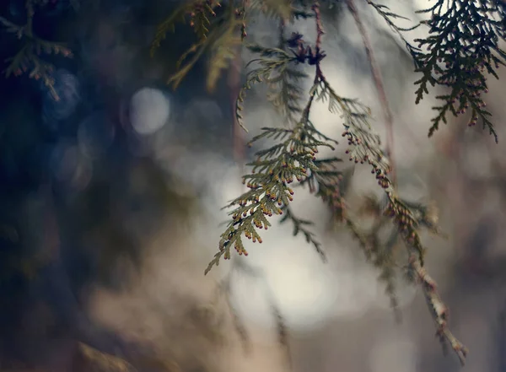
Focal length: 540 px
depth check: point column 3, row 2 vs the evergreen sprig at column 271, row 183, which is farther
That would be point column 3, row 2.
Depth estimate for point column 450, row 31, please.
It's 318 mm away.
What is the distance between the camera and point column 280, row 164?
Around 300 mm.
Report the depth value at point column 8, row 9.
Depth: 412 mm.
